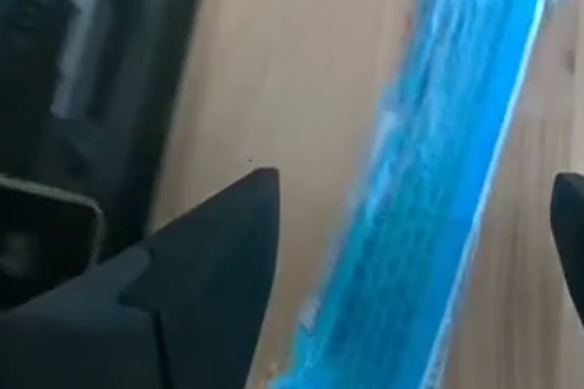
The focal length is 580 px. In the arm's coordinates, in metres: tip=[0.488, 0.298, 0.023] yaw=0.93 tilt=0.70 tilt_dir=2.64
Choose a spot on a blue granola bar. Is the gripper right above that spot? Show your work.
Blue granola bar: pixel (446, 148)
Where the gripper would land: (419, 210)
Gap right in the picture ≈ 0.005 m
Gap up in the picture ≈ 0.010 m
Picture right, in the arm's axes = (cos(yaw), sin(yaw)) = (cos(0.93), sin(0.93)) = (0.598, 0.802)
Picture up, in the arm's axes = (-sin(yaw), cos(yaw)) = (-0.802, 0.598)
Move = gap right * picture right + gap up * picture up = 0.005 * (0.598, 0.802) + 0.010 * (-0.802, 0.598) = (-0.005, 0.010) m
Goal = tip + move = (0.488, 0.298) + (-0.005, 0.010) = (0.483, 0.308) m
Distance to move = sqrt((-0.005)^2 + 0.010^2) = 0.011 m
Lined up (within 0.02 m)? 0.011 < 0.02, so yes
